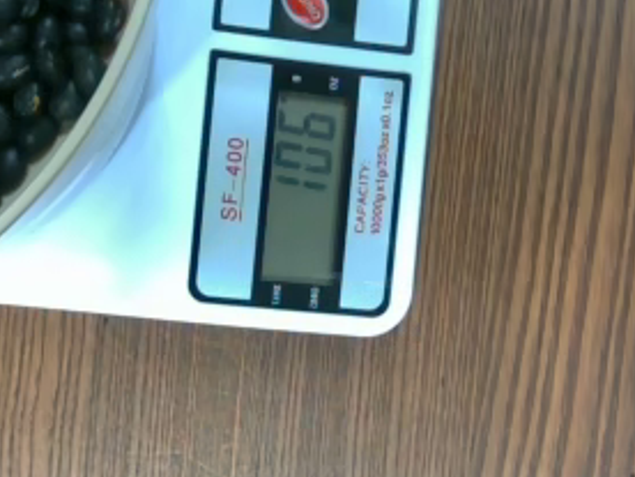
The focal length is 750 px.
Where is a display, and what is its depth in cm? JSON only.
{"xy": [302, 222], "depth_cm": 20.4}
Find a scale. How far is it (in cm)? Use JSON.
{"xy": [240, 222], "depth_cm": 20.3}
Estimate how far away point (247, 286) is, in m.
0.20
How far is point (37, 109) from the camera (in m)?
0.18
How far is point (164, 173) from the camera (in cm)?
20.0
